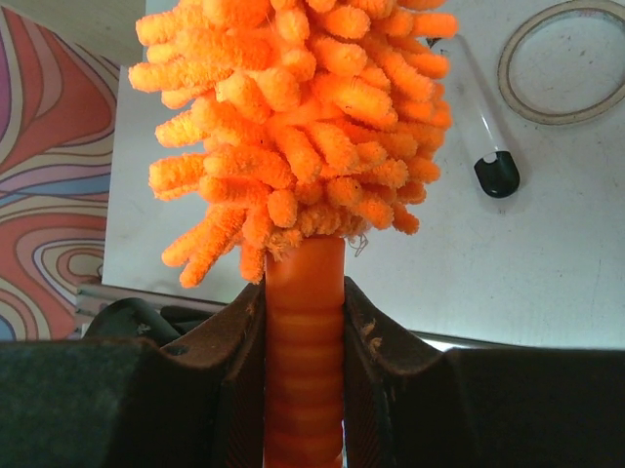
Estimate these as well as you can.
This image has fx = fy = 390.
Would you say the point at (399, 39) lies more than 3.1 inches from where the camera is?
Yes
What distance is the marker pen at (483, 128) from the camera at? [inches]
11.9 inches
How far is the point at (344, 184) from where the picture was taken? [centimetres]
10.3 centimetres
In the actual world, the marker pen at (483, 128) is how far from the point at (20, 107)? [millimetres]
608 millimetres
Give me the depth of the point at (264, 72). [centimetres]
9.4 centimetres
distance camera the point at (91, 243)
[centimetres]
62.8 centimetres
